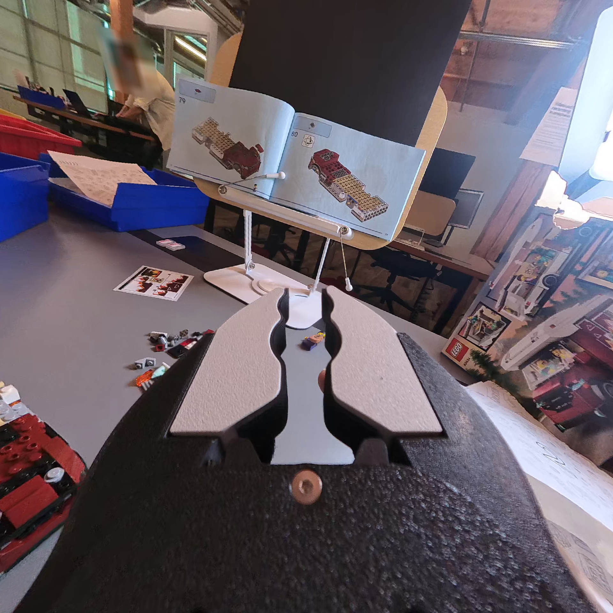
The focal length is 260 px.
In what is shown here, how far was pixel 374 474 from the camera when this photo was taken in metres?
0.051

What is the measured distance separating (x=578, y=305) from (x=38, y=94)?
4.333m

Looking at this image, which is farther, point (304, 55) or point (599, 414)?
point (304, 55)

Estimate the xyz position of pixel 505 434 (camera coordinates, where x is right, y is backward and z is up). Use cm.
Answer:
(20.0, -25.9, -12.9)

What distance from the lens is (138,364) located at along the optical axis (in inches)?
10.06

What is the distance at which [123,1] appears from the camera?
2981 millimetres

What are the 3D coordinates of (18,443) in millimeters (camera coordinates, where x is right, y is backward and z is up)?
(-177, -158, -84)

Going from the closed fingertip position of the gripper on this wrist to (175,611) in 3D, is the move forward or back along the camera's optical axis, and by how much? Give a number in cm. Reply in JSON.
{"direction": "back", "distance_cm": 10.8}

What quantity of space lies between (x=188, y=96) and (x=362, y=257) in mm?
3861

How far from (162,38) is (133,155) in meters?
3.317

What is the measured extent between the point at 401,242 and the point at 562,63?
3.818 metres

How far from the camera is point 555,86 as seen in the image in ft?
10.692

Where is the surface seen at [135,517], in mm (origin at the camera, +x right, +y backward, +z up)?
(-30, -46, -37)

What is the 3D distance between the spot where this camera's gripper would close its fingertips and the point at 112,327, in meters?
0.275

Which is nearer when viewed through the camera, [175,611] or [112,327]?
[175,611]

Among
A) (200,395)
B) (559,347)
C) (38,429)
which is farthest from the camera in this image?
(559,347)

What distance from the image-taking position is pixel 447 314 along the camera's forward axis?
1.827m

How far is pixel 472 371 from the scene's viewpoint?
0.419m

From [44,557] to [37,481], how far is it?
43 mm

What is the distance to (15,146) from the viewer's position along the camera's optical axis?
22.28 inches

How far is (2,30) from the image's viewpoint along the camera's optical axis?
4.241 meters

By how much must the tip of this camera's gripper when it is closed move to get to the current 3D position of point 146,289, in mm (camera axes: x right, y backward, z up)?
(-240, -242, 17)

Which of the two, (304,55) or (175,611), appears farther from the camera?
(304,55)

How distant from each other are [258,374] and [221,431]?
0.76 inches

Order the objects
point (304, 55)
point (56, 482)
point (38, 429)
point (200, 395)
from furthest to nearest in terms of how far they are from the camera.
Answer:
point (304, 55), point (38, 429), point (56, 482), point (200, 395)

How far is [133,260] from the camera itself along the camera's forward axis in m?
0.451

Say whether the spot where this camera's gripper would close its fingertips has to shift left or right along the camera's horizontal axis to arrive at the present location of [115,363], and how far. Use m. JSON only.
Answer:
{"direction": "left", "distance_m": 0.190}
